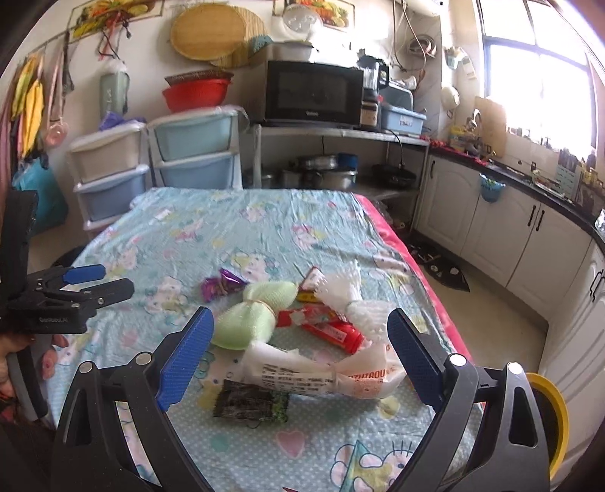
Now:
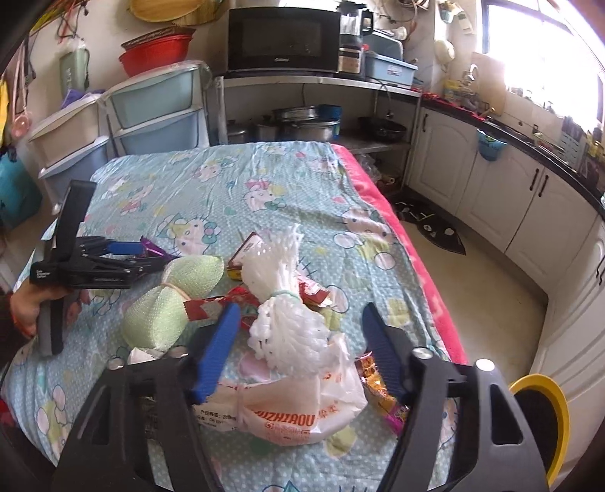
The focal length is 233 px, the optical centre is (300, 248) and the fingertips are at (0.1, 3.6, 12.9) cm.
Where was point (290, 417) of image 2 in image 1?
[369, 375]
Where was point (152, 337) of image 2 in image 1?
[254, 336]
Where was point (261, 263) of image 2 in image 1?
[335, 285]
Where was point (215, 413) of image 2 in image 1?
[319, 379]
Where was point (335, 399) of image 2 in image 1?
[393, 363]
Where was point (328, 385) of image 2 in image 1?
[389, 354]
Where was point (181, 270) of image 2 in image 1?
[267, 290]
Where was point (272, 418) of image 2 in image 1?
[357, 377]
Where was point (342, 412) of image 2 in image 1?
[397, 372]
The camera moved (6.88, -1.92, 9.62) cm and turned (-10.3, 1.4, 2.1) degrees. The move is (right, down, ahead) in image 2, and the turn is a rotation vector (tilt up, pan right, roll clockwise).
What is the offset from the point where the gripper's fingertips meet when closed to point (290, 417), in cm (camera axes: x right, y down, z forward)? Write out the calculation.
Same point in image 1: (369, 375)
Lens distortion: too large to triangulate
Estimated depth ≈ 10.9 cm
Right of the camera ≈ -0.6 cm
Down from the camera ≈ 9.9 cm
Offset = (right, down, depth) − fingertips = (-0.6, 9.9, 10.9) − (0.1, 3.6, 12.9) = (-0.7, 6.3, -2.0) cm
Between the fingers? no
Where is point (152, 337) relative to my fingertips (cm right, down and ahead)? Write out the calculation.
Same point in image 1: (254, 336)
Lens distortion: too large to triangulate
Estimated depth ≈ 15.2 cm
Right of the camera ≈ -12.2 cm
Down from the camera ≈ 7.3 cm
Offset = (right, down, depth) − fingertips = (-12.2, 7.3, 15.2) − (0.1, 3.6, 12.9) = (-12.3, 3.7, 2.3) cm
Between the fingers? no
